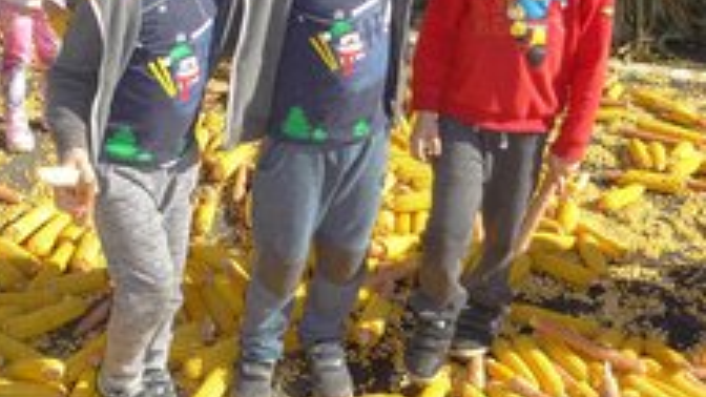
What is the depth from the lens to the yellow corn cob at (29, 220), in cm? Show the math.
Opposite edges: (5, 239), (54, 202)
Real size across the view ≈ 27.1 cm
Apparent size = √((54 - 5)² + (239 - 202)²) = 61 px
Focal length ≈ 1080 px
Depth = focal length · real size / apparent size = 1080 · 27.1 / 61 = 479.8 cm
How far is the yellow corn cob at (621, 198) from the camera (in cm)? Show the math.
Opposite edges: (599, 208), (643, 186)
Real size across the view ≈ 24.8 cm
Apparent size = √((643 - 599)² + (208 - 186)²) = 49 px
Depth = focal length · real size / apparent size = 1080 · 24.8 / 49 = 546.6 cm
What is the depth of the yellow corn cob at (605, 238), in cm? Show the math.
Opposite edges: (578, 224), (624, 257)
Real size across the view ≈ 26.4 cm
Apparent size = √((624 - 578)² + (257 - 224)²) = 57 px
Depth = focal length · real size / apparent size = 1080 · 26.4 / 57 = 500.2 cm
